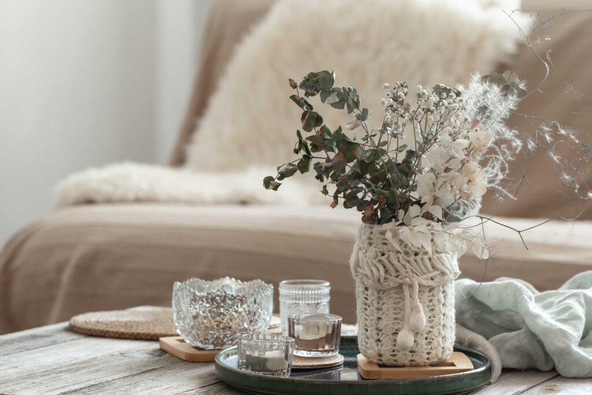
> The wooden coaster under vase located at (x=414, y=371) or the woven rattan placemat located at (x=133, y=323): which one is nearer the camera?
The closer one is the wooden coaster under vase.
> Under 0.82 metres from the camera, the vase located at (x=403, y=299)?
No.
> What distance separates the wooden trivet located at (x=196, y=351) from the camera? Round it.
1.5 metres.
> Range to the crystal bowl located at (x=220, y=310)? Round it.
1.5 metres or so.
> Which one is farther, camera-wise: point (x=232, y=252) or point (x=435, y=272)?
Point (x=232, y=252), it's more distant.
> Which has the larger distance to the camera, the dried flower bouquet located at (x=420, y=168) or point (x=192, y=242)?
I think point (x=192, y=242).
